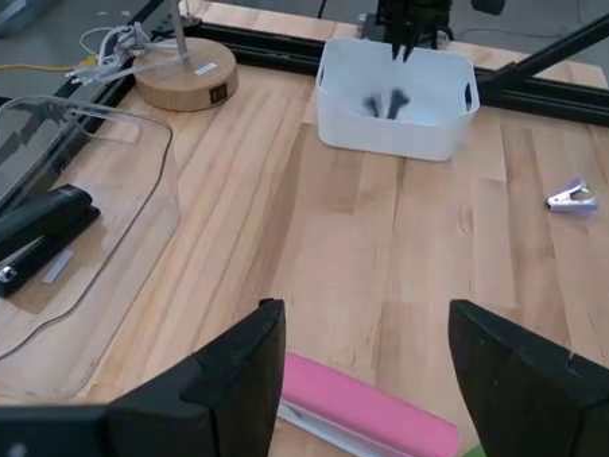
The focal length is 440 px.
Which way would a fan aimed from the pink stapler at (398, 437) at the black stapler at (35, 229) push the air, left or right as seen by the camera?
left
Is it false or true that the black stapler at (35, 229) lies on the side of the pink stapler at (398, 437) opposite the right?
true
